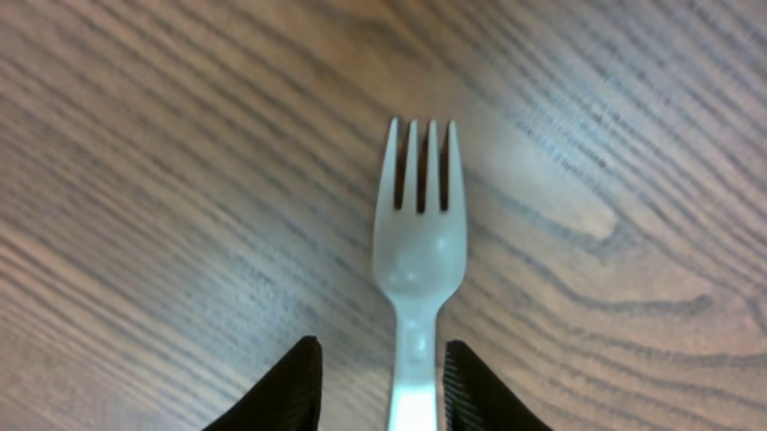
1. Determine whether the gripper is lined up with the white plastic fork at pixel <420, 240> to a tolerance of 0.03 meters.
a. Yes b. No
a
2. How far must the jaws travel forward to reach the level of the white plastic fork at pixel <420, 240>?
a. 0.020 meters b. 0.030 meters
b
